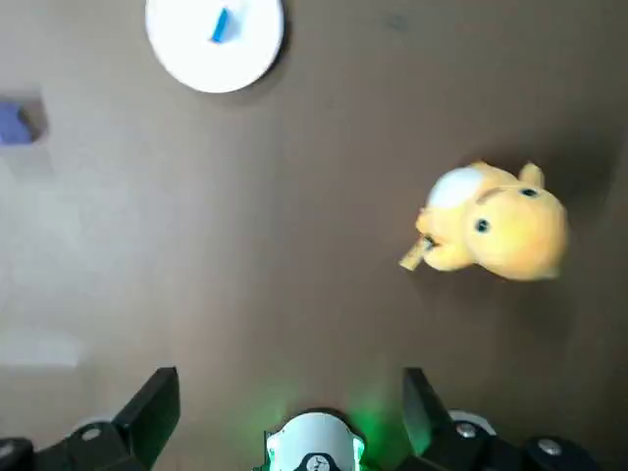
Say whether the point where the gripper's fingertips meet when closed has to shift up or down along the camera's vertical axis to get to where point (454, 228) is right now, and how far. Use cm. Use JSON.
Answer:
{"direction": "up", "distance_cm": 6.6}

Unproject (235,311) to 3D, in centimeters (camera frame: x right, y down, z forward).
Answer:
(-13.9, 13.0, 66.6)

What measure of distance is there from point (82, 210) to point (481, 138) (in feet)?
2.126

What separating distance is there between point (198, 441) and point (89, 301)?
0.342 m

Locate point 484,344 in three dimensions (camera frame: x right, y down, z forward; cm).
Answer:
(30.9, 19.7, 69.0)

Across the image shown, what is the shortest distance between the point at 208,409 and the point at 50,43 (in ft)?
2.167

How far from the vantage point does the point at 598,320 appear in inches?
26.78

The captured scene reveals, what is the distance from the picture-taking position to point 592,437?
750mm

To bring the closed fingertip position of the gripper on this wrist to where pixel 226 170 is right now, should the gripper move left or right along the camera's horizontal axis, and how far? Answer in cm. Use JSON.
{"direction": "left", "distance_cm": 13.2}

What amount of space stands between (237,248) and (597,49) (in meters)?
0.625

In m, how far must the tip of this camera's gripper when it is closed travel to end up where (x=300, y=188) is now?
0.473

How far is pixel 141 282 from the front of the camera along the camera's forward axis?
0.649m

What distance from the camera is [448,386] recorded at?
714 mm

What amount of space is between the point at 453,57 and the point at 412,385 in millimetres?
562

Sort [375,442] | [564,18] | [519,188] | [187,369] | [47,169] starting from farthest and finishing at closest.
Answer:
[375,442], [187,369], [47,169], [564,18], [519,188]

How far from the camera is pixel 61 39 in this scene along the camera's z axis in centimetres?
54.7

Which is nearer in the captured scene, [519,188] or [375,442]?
[519,188]

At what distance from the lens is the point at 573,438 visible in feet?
2.462

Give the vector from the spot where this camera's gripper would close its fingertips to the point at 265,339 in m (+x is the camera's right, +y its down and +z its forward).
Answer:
(-0.081, 0.128, 0.526)

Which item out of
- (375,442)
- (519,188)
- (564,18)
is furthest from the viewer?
(375,442)

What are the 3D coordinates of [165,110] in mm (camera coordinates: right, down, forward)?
(-228, -193, 574)

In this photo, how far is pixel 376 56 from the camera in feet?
1.827

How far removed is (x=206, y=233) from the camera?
627 mm

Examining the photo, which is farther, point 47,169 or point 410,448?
point 410,448

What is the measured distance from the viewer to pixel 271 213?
0.620 meters

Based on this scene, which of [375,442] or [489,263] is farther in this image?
[375,442]

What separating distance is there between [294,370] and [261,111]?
456 mm
